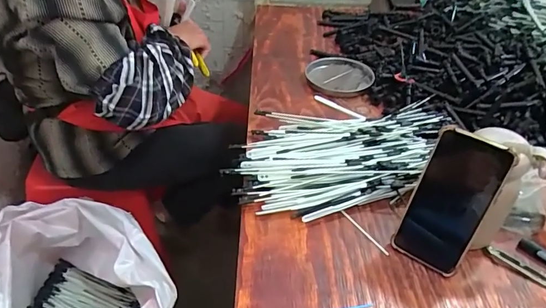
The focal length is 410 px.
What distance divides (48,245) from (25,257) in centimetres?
6.4

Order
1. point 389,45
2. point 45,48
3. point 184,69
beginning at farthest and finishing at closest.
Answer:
1. point 389,45
2. point 184,69
3. point 45,48

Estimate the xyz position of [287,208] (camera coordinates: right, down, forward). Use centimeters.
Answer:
(1.9, 7.2, 55.2)

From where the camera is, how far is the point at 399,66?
0.825 m

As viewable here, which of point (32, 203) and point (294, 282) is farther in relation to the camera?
point (32, 203)

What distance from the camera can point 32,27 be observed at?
593 millimetres

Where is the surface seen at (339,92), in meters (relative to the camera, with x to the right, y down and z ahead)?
(0.126, -0.118, 0.794)

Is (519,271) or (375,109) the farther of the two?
(375,109)

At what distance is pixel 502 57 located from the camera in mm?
776

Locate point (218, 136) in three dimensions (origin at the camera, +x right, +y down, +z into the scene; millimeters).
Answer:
(-126, -41, 938)

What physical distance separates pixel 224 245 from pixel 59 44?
80.5cm

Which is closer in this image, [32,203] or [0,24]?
[0,24]

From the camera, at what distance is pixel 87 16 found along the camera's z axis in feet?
1.974

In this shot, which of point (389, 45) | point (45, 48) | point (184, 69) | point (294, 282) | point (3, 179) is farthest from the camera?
point (3, 179)

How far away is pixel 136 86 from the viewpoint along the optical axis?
0.622 m

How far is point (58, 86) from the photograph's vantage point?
739 millimetres

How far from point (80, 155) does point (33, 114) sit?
0.127 m

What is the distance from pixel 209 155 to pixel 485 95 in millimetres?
565

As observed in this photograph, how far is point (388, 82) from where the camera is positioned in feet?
2.625

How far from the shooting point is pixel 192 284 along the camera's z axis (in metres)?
1.297

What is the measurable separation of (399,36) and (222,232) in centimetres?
72.4

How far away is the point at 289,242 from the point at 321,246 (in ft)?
0.133

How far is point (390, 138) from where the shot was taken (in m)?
0.630
